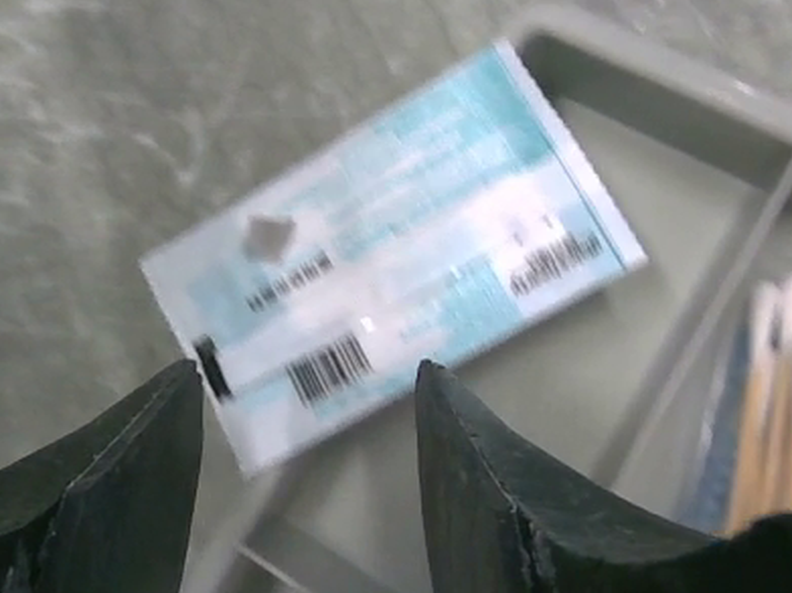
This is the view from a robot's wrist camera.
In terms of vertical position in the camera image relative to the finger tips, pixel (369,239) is further up.
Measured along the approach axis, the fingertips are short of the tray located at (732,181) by 7.1 centimeters.
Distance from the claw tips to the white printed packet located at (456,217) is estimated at 5.7 centimeters.
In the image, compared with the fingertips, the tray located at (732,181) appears higher.
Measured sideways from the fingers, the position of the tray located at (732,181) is 10.7 centimeters right.
